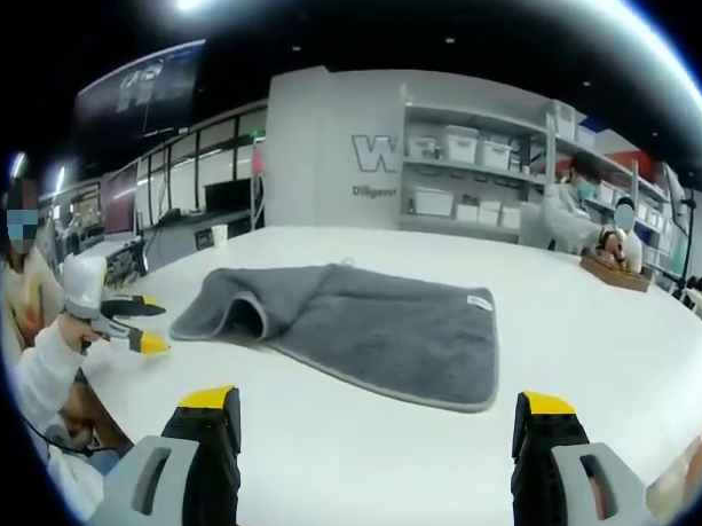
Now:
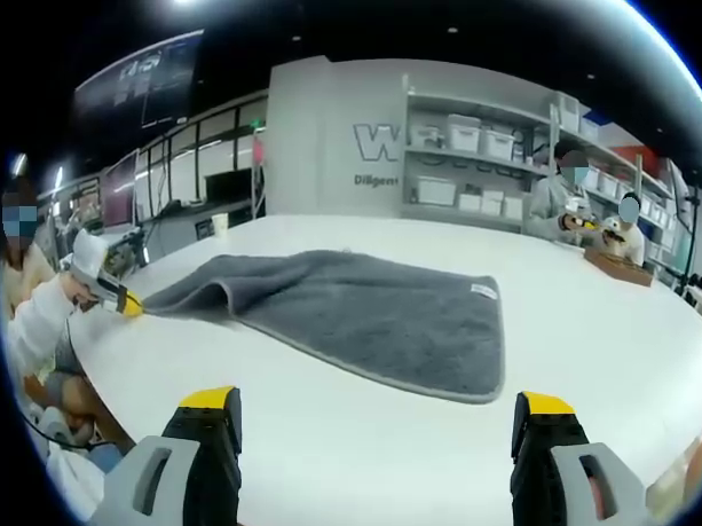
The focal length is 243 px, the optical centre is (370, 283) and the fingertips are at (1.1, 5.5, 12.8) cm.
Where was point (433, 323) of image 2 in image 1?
[428, 335]
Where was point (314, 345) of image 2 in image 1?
[313, 357]
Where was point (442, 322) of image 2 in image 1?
[437, 334]
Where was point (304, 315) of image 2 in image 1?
[304, 328]
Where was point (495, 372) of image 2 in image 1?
[488, 382]
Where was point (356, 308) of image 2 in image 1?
[353, 321]
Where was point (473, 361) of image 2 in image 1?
[467, 372]
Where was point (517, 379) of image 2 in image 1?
[510, 388]
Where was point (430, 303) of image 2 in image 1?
[425, 315]
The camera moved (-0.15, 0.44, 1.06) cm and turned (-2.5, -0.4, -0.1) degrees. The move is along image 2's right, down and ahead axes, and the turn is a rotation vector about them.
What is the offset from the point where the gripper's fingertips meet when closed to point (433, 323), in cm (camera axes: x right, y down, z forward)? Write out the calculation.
In image 1: (428, 335)
Lens distortion: small
With the camera's turn undone = (428, 335) rotated by (2.5, 0.4, 0.1) degrees = (429, 324)
Disparity in x = 429 - 433 = -4 px, too small to triangulate
Estimated depth ≈ 32.8 cm
Right of the camera ≈ 8.7 cm
Down from the camera ≈ 5.6 cm
From the fingertips = (right, down, depth) - fingertips = (8.7, 5.6, 32.8) - (1.1, 5.5, 12.8) = (7.6, 0.1, 20.0) cm
Would closing now pinch that exact spot? no
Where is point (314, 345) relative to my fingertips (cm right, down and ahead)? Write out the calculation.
In image 1: (313, 357)
Lens distortion: small
With the camera's turn undone = (313, 357) rotated by (2.5, 0.4, 0.1) degrees = (315, 345)
Disparity in x = 315 - 314 = 1 px, too small to triangulate
Estimated depth ≈ 28.1 cm
Right of the camera ≈ -6.8 cm
Down from the camera ≈ 7.5 cm
From the fingertips = (right, down, depth) - fingertips = (-6.8, 7.5, 28.1) - (1.1, 5.5, 12.8) = (-7.9, 2.0, 15.3) cm
Would closing now pinch that exact spot? no
